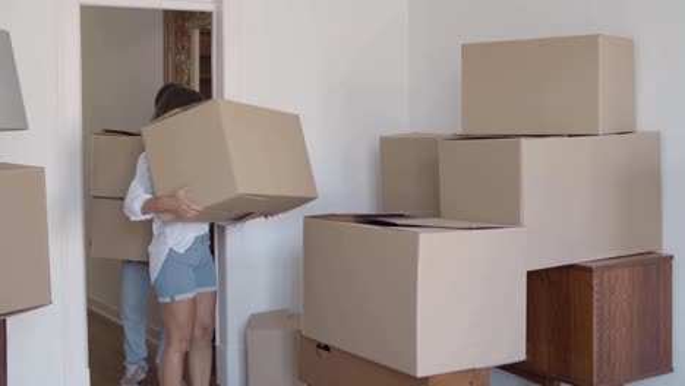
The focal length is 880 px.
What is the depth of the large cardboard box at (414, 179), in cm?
343.7
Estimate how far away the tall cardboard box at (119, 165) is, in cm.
353.5
